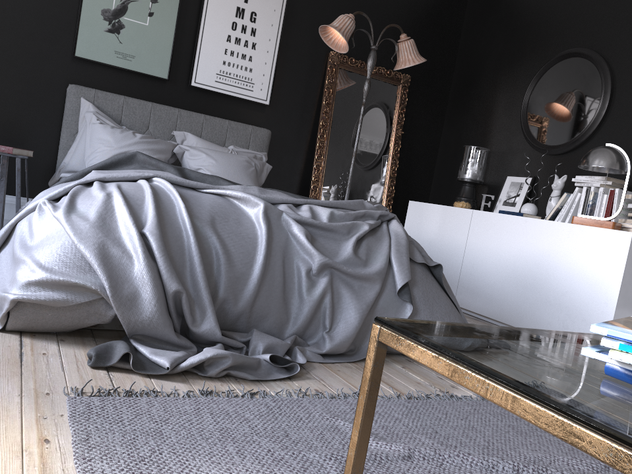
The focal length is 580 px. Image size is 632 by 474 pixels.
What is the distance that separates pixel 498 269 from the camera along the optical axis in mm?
4702

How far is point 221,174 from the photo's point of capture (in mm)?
4680

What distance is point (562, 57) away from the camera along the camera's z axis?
519 centimetres

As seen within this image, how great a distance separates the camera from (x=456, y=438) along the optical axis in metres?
2.03

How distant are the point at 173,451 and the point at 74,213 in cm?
131

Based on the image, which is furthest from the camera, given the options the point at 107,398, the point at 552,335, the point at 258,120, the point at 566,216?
the point at 258,120

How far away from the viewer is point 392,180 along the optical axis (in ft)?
20.3

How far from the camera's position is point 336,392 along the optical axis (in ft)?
7.58

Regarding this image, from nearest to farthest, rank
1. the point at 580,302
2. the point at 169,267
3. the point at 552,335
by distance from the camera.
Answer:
the point at 552,335, the point at 169,267, the point at 580,302

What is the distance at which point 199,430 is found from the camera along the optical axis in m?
1.72

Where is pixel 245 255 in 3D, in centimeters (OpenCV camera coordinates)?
(-33, 8, 270)

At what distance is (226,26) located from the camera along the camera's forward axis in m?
5.28

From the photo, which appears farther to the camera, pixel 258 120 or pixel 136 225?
pixel 258 120

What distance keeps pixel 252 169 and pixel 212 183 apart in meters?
1.71

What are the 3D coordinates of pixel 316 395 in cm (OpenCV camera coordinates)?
(0, 60, 220)

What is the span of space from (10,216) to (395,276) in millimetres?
3374

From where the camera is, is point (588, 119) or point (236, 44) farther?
point (236, 44)

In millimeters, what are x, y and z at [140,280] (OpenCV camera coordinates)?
(-708, 177, 2344)

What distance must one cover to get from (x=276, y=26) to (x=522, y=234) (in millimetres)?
2927

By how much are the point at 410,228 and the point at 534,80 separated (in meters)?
1.77

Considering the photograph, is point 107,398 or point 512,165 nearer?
point 107,398

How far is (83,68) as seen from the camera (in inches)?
190

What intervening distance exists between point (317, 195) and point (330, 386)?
359cm
